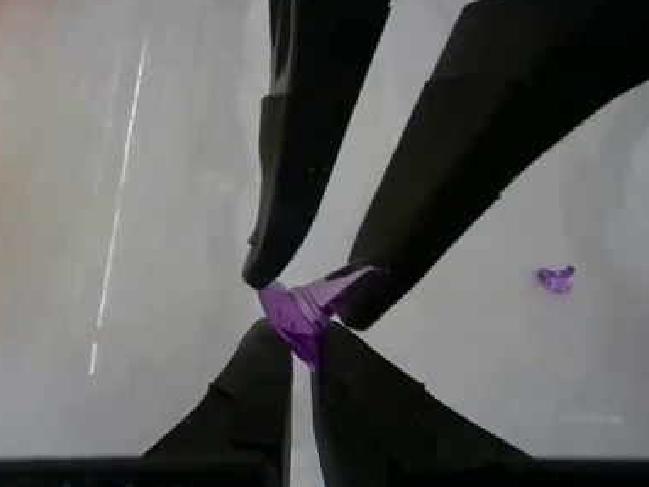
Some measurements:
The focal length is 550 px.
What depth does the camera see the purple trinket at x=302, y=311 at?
10.2 centimetres.
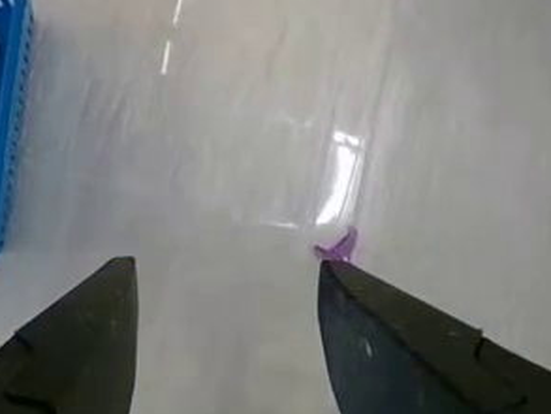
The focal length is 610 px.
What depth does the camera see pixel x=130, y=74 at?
30.3 centimetres.
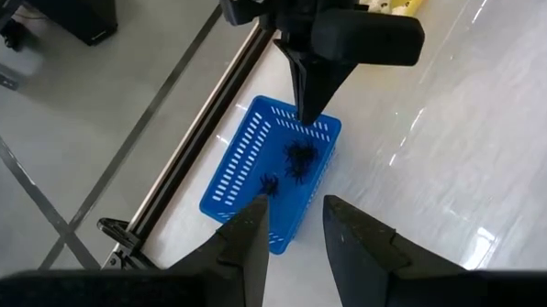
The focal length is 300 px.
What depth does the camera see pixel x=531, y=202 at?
28.2 centimetres.
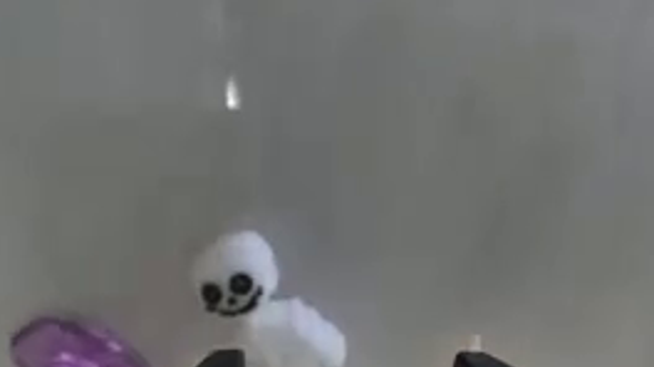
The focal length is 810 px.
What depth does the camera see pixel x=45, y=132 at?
12.4 centimetres.
